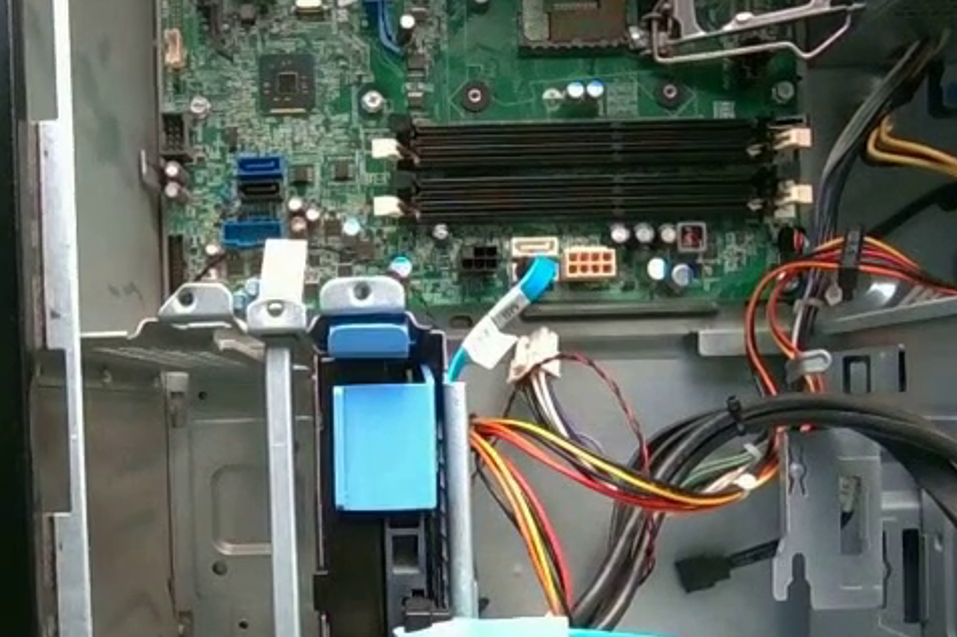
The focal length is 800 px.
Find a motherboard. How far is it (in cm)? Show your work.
Pixel: (435, 105)
Edges: (161, 118), (795, 118)
Size in the image = 795 - 161 = 634 px
Actual size ≈ 23.8 cm
Depth = focal length · actual size / size in the image = 800 · 23.8 / 634 = 30.0 cm
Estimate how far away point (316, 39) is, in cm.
30.4
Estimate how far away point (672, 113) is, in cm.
30.4
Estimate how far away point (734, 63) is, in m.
0.30
